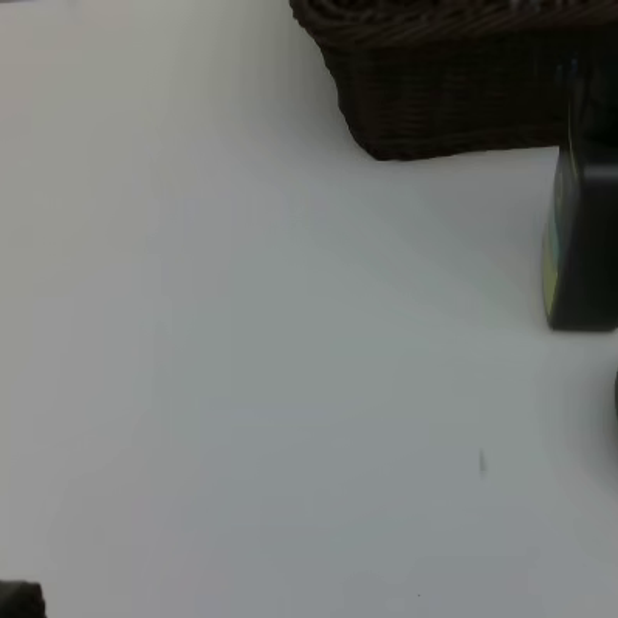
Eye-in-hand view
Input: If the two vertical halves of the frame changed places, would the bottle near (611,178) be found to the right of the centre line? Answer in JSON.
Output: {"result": "no"}
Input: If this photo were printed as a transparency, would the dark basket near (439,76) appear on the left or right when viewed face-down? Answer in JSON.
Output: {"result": "left"}
